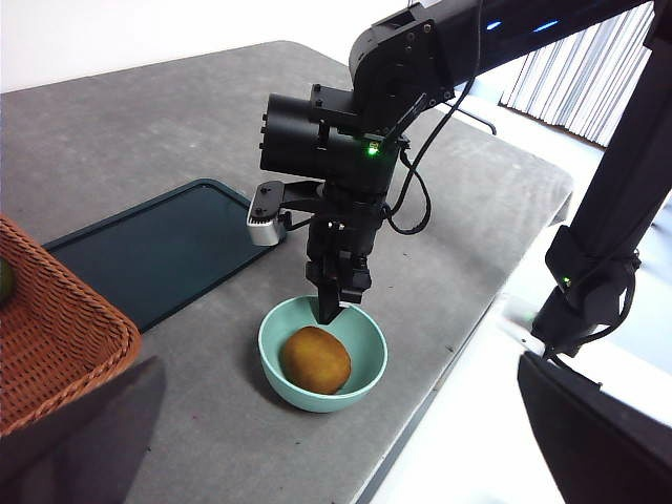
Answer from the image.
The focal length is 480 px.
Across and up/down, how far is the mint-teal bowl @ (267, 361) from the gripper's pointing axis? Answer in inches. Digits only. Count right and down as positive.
-2.7, 6.5
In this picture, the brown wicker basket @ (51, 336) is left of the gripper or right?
left
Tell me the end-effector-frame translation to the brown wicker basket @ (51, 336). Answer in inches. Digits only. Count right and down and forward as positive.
-10.3, 5.9, 10.7
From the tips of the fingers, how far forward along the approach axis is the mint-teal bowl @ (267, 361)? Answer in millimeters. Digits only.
252
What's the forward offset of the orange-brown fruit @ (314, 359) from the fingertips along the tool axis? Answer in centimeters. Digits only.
26.9
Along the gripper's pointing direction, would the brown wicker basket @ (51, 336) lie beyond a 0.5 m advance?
No
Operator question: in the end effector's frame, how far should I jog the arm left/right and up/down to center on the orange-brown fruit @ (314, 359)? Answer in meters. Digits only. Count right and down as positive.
-0.028, 0.173
